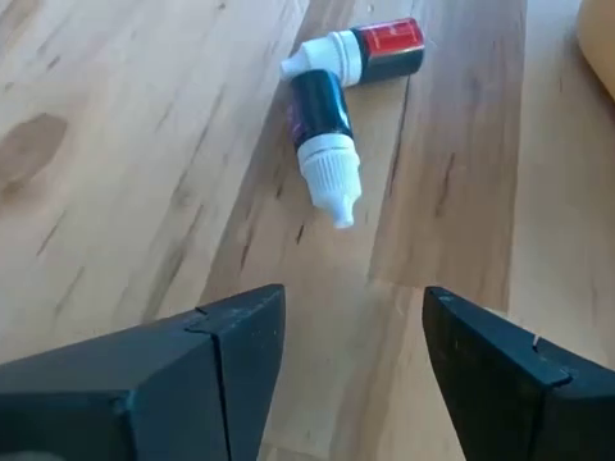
**Please report the distance between the lens and the surface at column 359, row 72.
Options: 13.7 centimeters | 112.1 centimeters | 27.6 centimeters | 55.6 centimeters**
13.7 centimeters

**The surface at column 311, row 355 or the surface at column 244, row 149: which one is farther away from the camera?
Options: the surface at column 244, row 149 | the surface at column 311, row 355**
the surface at column 244, row 149

**Measure how far the surface at column 268, row 375 and the surface at column 244, row 149 are from each other.
Options: 38.7 centimeters | 22.5 centimeters | 13.1 centimeters | 7.6 centimeters**
7.6 centimeters

**please estimate depth for the surface at column 268, row 375
Options: 8.4 centimeters | 4.6 centimeters | 15.4 centimeters**
8.4 centimeters

